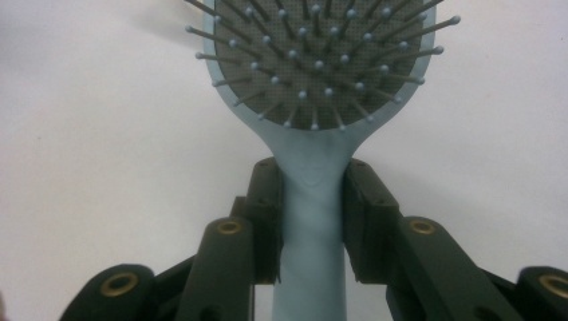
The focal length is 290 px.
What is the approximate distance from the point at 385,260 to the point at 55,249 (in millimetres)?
191

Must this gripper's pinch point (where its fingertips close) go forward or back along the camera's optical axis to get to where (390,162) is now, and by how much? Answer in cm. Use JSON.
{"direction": "forward", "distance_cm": 7.2}

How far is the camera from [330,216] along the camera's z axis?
0.087m

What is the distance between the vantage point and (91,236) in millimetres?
175

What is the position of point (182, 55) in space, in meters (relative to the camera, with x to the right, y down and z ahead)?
(-0.084, -0.088, 0.242)

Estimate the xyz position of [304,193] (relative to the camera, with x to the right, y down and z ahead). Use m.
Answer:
(0.006, 0.010, 0.087)

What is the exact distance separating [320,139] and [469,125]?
0.159m

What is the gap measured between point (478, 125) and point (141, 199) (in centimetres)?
22.6

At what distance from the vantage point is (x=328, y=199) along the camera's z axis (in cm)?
8.7

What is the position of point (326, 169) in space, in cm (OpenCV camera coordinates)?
(1.3, 0.3, 8.7)

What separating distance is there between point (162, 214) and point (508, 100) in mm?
244

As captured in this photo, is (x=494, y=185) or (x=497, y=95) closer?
(x=494, y=185)

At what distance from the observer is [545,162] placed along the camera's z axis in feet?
0.585

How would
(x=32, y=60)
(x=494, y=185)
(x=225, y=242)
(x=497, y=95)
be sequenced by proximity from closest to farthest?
(x=225, y=242)
(x=494, y=185)
(x=497, y=95)
(x=32, y=60)

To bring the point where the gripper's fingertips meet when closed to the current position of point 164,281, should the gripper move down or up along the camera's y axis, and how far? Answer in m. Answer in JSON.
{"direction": "down", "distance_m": 0.019}

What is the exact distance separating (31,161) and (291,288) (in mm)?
216

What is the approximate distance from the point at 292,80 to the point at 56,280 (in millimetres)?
180

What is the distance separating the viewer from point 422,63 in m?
0.079

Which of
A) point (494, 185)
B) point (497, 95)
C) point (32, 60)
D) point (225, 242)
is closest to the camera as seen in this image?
point (225, 242)

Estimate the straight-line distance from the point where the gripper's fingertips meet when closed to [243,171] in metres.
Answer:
0.083

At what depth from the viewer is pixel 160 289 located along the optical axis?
0.061 metres

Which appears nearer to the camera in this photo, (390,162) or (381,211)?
(381,211)

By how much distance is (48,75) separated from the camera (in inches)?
9.49

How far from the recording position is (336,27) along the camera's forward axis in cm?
7.6

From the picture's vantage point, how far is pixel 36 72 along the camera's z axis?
24.4cm

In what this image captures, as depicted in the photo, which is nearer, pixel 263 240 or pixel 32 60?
pixel 263 240

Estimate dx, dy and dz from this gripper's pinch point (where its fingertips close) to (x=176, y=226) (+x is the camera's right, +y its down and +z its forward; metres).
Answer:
(-0.073, 0.033, 0.062)
